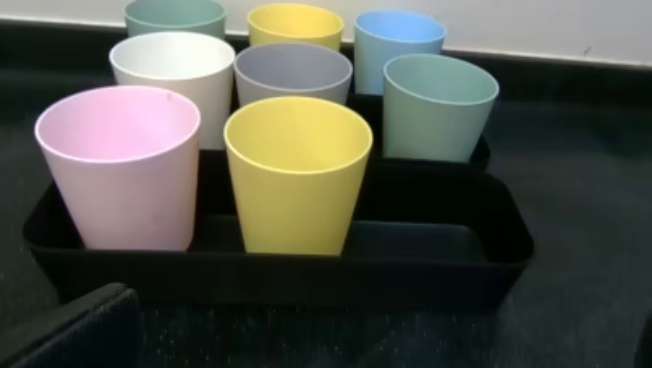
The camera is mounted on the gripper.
The straight-line distance between the spot at pixel (416, 119) and the tray at (390, 263) is 110 mm.
Measured from the camera, the closer of the spot at pixel (387, 99) and the spot at pixel (385, 329) is the spot at pixel (385, 329).
distance from the spot at pixel (387, 99) to the spot at pixel (71, 159) is roughly 196 mm
The direct distance between the spot at pixel (345, 130) and the spot at pixel (385, 329) works out to 110 mm.
Of the tray at (390, 263) and the spot at pixel (416, 119), the more remote from the camera is the spot at pixel (416, 119).
From the lens, the spot at pixel (345, 130) is about 286 mm away.
The spot at pixel (39, 171) appears at a camera distance of 386 mm.
